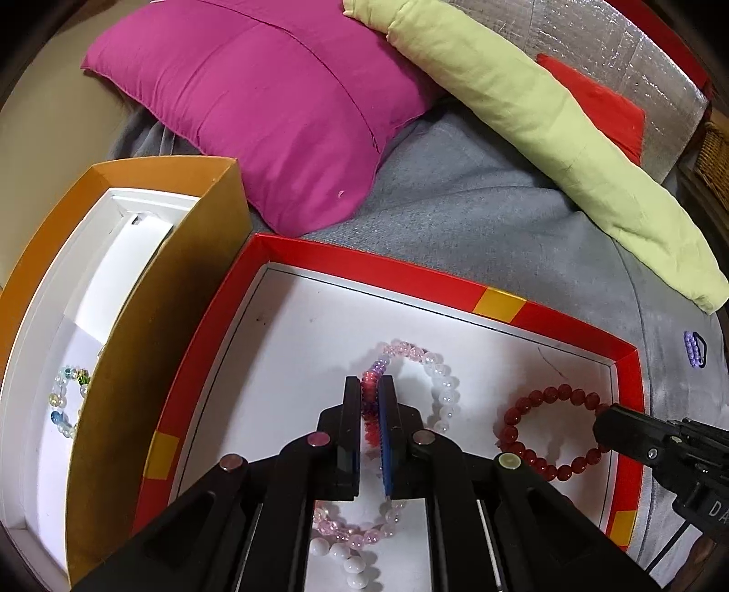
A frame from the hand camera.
Prompt: Quick one: depth of the magenta pillow at x=273, y=105? (Unit: cm)
Response: roughly 14.7 cm

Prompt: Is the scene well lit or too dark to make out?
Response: Well lit

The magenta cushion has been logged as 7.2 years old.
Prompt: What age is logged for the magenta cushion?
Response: 7.2 years

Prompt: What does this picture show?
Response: A black gripper reaches into a shallow box holding beaded bracelets, with another box beside it and cushions on grey fabric behind.

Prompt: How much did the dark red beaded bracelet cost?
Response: Can't tell from the photo

